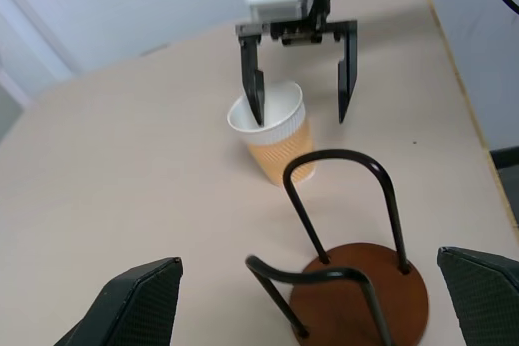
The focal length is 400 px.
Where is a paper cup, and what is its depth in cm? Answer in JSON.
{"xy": [284, 138], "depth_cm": 33.9}
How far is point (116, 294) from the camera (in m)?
0.076
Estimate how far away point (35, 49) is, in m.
0.855
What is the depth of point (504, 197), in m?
0.296
